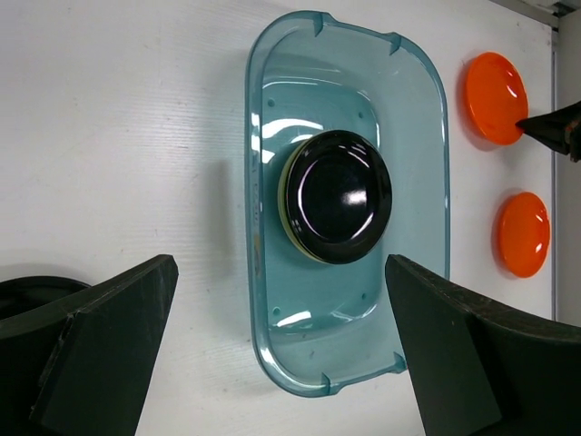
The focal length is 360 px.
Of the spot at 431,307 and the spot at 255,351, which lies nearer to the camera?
the spot at 431,307
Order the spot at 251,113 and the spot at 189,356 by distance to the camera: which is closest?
the spot at 251,113
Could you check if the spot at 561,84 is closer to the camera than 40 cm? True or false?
false
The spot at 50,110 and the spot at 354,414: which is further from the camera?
the spot at 354,414
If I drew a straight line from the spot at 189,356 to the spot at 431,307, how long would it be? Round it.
31 cm
